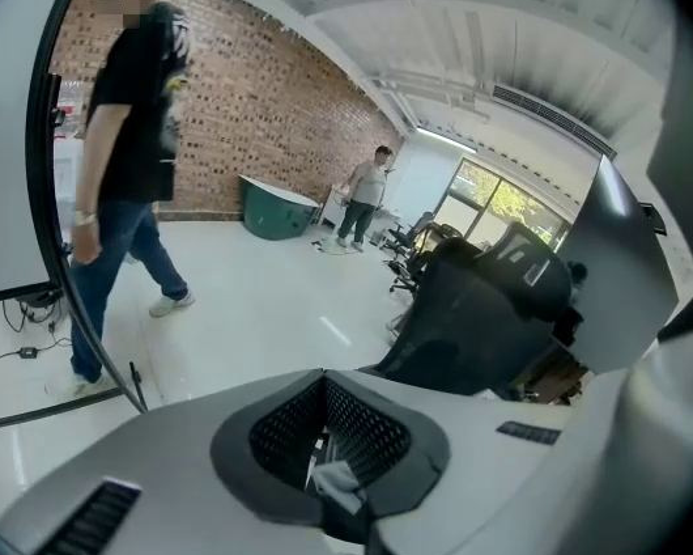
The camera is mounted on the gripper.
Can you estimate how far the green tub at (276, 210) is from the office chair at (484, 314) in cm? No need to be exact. 241 cm
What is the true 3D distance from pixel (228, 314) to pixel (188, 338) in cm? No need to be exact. 36 cm
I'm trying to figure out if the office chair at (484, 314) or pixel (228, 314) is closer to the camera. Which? the office chair at (484, 314)
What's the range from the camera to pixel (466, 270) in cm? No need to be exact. 47 cm
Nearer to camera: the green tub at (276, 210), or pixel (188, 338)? pixel (188, 338)
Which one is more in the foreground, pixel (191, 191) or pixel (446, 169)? pixel (191, 191)
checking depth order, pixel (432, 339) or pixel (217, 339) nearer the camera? pixel (432, 339)
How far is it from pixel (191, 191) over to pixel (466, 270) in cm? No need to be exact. 248 cm
